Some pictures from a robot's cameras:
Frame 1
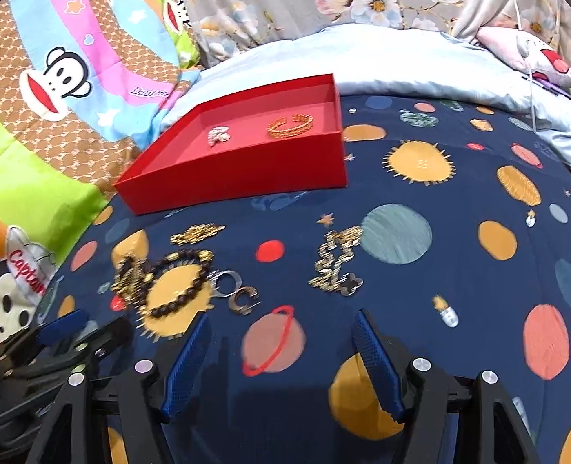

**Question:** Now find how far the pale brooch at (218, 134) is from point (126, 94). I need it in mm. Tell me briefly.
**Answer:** They're about 382 mm apart.

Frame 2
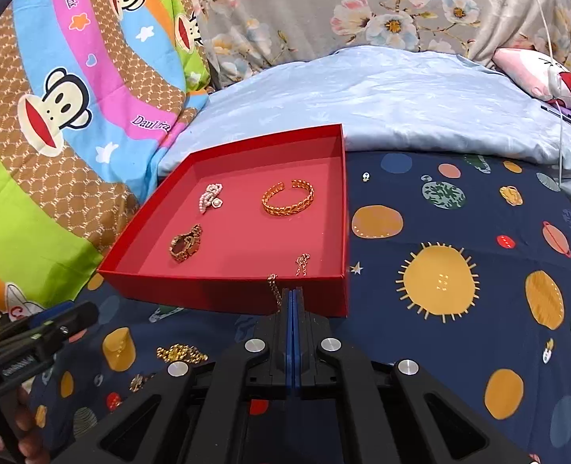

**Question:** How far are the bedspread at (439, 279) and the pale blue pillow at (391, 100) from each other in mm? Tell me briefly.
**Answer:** About 370 mm apart.

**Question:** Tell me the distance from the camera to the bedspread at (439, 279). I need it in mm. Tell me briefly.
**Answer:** Maybe 159 mm.

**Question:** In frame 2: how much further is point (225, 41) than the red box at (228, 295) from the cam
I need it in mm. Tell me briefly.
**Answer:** 675 mm.

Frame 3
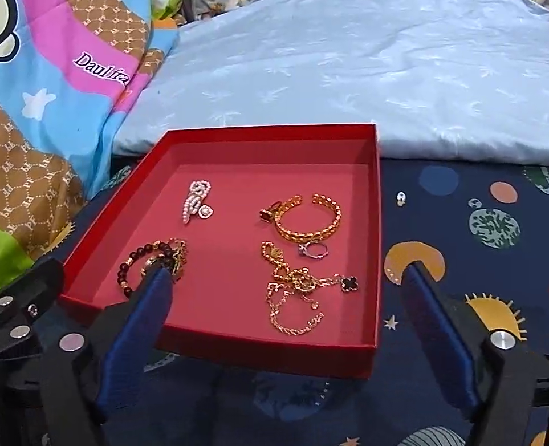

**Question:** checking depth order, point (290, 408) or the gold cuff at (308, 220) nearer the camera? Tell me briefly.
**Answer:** It looks like point (290, 408) is nearer.

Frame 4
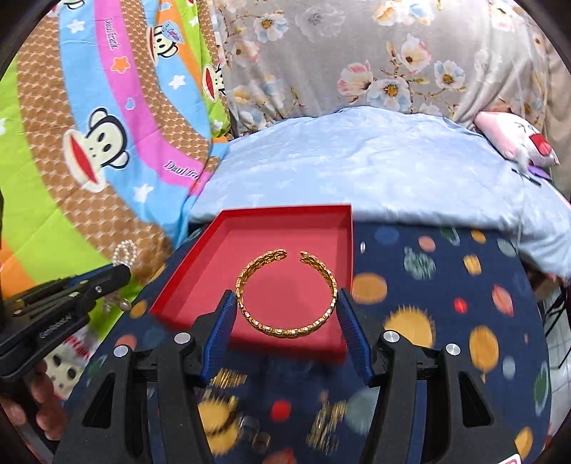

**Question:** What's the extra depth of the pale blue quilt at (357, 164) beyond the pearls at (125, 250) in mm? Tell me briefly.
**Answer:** About 146 mm.

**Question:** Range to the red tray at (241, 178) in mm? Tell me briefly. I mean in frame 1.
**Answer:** The camera is 211 mm from the red tray at (241, 178).

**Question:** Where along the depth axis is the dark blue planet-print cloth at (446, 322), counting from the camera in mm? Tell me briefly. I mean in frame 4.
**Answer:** Maybe 201 mm.

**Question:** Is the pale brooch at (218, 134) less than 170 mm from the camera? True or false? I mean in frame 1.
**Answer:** false

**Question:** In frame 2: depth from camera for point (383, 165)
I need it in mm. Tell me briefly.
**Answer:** 286 mm or so.

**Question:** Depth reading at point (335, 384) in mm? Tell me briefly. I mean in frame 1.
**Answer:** I'd say 106 mm.

